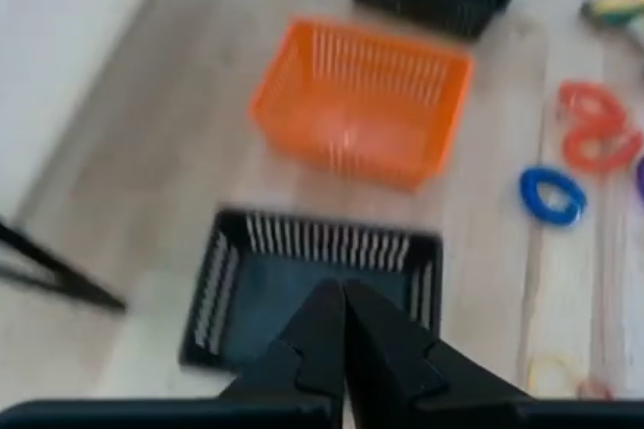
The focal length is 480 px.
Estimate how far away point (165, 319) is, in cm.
36.0
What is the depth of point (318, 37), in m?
0.407
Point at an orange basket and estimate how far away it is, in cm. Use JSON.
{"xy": [356, 106], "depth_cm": 42.7}
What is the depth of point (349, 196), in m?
0.394
